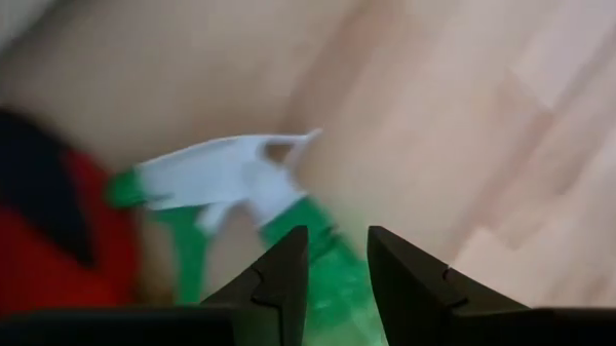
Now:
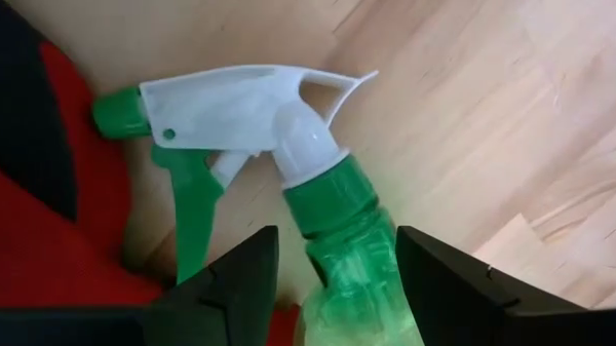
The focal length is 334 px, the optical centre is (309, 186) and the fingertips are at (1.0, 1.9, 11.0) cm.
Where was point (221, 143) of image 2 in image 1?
[203, 199]
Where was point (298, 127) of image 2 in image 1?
[258, 177]
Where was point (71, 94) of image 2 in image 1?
[87, 181]
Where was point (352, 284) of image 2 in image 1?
[323, 298]
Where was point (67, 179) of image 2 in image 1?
[87, 240]
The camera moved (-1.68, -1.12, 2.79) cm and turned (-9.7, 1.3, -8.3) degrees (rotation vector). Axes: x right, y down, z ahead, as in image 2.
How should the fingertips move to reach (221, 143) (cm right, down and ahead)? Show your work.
Match in image 1: (203, 199)
Lens distortion: small
With the camera's turn undone = (203, 199) rotated by (9.7, -1.3, 8.3) degrees = (197, 126)
Shift in x = 197 − 221 = -24 px
Pixels from centre = 197 − 309 = -112 px
Depth = (focal length × move right − pixels from centre × move ahead) ÷ shift = (334 × (-1.68) − (-112) × 2.79) ÷ (-24) = (-561.12 − (-312.48)) ÷ (-24) = -248.64 ÷ (-24) = 10.4 cm
Right of the camera = (x − centre x) × depth ÷ focal length = (221 − 309) × 10.4 ÷ 334 = -2.7 cm
Down from the camera = (y − centre y) × depth ÷ focal length = (143 − 186) × 10.4 ÷ 334 = -1.3 cm
From the fingertips = (right, down, depth) − fingertips = (-2.7, -1.3, 10.4) − (1.0, 1.9, 11.0) = (-3.7, -3.2, -0.6) cm
Between the fingers? no
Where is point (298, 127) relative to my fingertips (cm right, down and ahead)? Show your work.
Match in image 1: (258, 177)
Lens distortion: small
With the camera's turn undone = (258, 177) rotated by (9.7, -1.3, 8.3) degrees = (255, 112)
Shift in x = 255 − 298 = -43 px
Pixels from centre = 255 − 309 = -54 px
Depth = (focal length × move right − pixels from centre × move ahead) ÷ shift = (334 × (-1.68) − (-54) × 2.79) ÷ (-43) = (-561.12 − (-150.66)) ÷ (-43) = -410.46 ÷ (-43) = 9.5 cm
Right of the camera = (x − centre x) × depth ÷ focal length = (298 − 309) × 9.5 ÷ 334 = -0.3 cm
Down from the camera = (y − centre y) × depth ÷ focal length = (127 − 186) × 9.5 ÷ 334 = -1.7 cm
From the fingertips = (right, down, depth) − fingertips = (-0.3, -1.7, 9.5) − (1.0, 1.9, 11.0) = (-1.3, -3.6, -1.5) cm
Between the fingers? no
